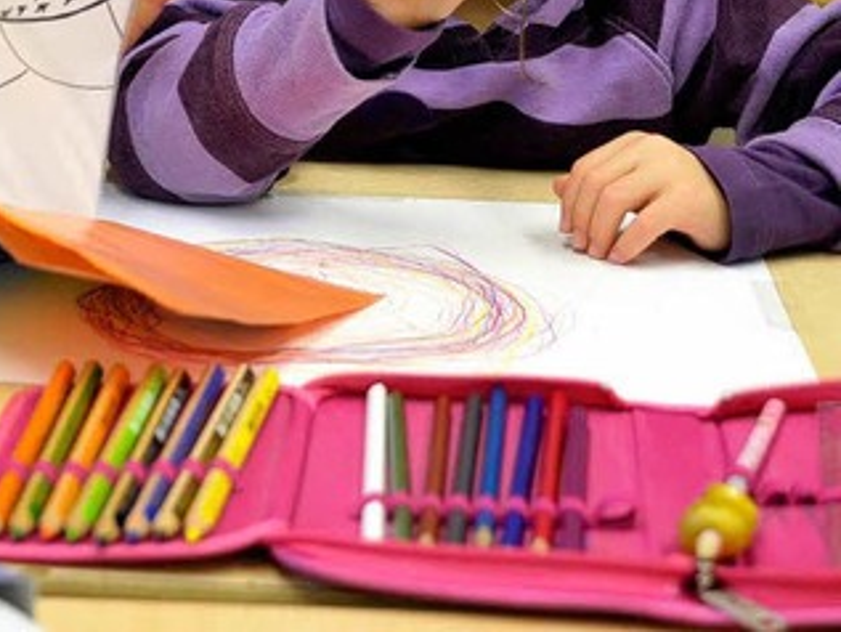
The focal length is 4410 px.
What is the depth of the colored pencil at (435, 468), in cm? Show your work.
Edge pixels: (447, 395), (427, 542)
Physical size across the view: about 6.6 cm
Apparent size = sqrt((447 - 427)^2 + (542 - 395)^2) = 148 px
Distance from the camera = focal length * physical size / apparent size = 4410 * 6.6 / 148 = 196.7 cm
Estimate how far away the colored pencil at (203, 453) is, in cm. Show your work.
Edge pixels: (246, 366), (159, 538)
Physical size across the view: about 8.7 cm
Apparent size = sqrt((246 - 159)^2 + (538 - 366)^2) = 193 px
Distance from the camera = focal length * physical size / apparent size = 4410 * 8.7 / 193 = 198.8 cm
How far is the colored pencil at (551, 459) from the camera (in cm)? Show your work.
Edge pixels: (559, 388), (540, 551)
Physical size across the view: about 7.3 cm
Apparent size = sqrt((559 - 540)^2 + (551 - 388)^2) = 164 px
Distance from the camera = focal length * physical size / apparent size = 4410 * 7.3 / 164 = 196.3 cm
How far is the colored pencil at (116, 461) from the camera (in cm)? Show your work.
Edge pixels: (159, 368), (72, 540)
Physical size across the view: about 8.7 cm
Apparent size = sqrt((159 - 72)^2 + (540 - 368)^2) = 193 px
Distance from the camera = focal length * physical size / apparent size = 4410 * 8.7 / 193 = 198.8 cm
